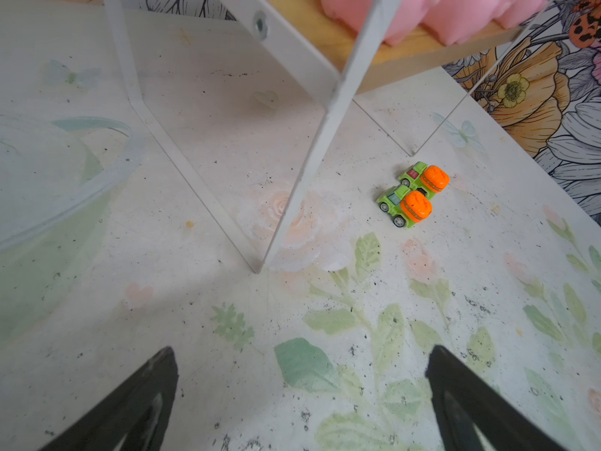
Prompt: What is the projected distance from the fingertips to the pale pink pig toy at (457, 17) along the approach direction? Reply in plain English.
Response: Ignoring sideways offset, the pale pink pig toy at (457, 17) is ahead of the fingertips along the tool axis by 8.5 centimetres.

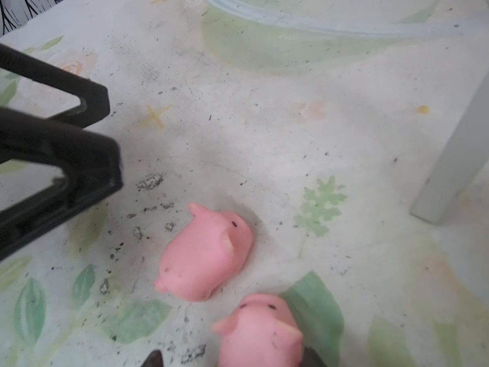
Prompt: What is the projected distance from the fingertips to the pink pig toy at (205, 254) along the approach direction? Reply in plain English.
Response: Ignoring sideways offset, the pink pig toy at (205, 254) is ahead of the fingertips along the tool axis by 3.3 centimetres.

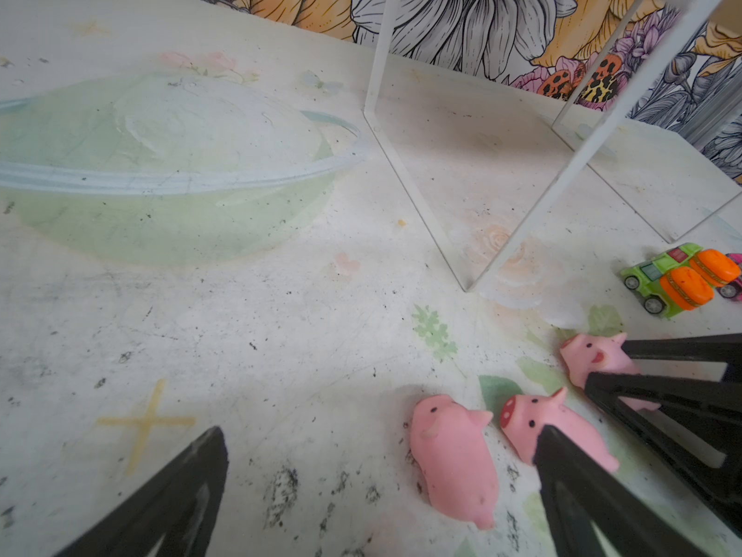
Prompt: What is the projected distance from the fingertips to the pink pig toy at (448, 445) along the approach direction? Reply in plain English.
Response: Ignoring sideways offset, the pink pig toy at (448, 445) is ahead of the fingertips along the tool axis by 2.2 centimetres.

